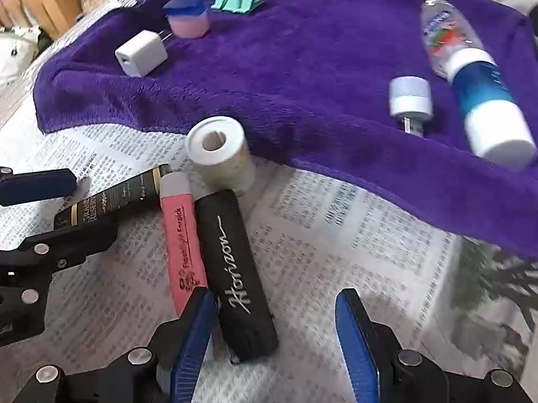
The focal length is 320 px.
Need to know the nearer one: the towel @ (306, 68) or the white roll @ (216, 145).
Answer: the white roll
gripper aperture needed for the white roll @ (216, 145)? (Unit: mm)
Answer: 25 millimetres
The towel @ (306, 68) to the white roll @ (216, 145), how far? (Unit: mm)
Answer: 92 millimetres
